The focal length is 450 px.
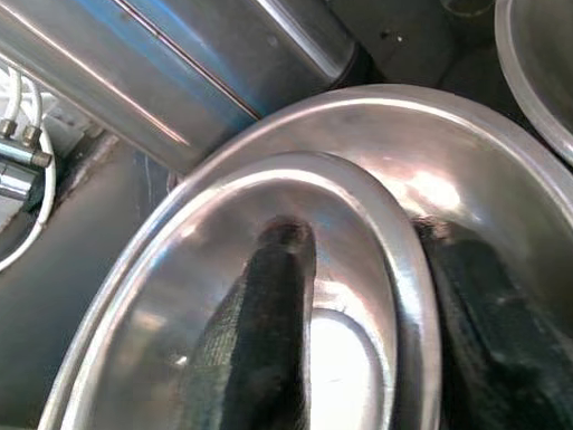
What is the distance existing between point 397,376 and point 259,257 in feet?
0.101

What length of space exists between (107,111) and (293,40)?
84 millimetres

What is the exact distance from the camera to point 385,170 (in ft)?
0.492

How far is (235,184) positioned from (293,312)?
0.076 m

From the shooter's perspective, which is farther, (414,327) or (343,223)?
(343,223)

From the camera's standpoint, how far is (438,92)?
0.124 m

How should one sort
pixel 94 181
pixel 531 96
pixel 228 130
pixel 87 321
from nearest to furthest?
1. pixel 531 96
2. pixel 87 321
3. pixel 228 130
4. pixel 94 181

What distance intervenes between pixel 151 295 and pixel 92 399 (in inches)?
1.37

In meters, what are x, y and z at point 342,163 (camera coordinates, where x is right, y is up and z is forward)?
(0.014, 0.013, 0.106)

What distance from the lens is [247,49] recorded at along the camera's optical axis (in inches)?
7.01

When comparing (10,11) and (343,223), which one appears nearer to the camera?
(343,223)

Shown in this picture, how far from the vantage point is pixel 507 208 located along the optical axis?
0.109m

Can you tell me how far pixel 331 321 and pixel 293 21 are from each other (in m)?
0.120

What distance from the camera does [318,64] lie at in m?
0.190

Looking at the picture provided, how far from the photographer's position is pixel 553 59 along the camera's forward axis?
10.8 centimetres

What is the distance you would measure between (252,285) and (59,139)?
0.439 m

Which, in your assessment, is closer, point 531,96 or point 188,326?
point 531,96

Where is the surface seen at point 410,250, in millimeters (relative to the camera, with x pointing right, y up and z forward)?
(22, -6, 78)

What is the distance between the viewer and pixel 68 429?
0.133 metres

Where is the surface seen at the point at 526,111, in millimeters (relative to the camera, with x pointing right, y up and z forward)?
(57, 25, 101)

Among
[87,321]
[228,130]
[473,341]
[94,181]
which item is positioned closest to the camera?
[473,341]

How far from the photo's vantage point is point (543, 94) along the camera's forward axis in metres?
0.102

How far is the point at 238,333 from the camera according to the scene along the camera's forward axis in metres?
0.064
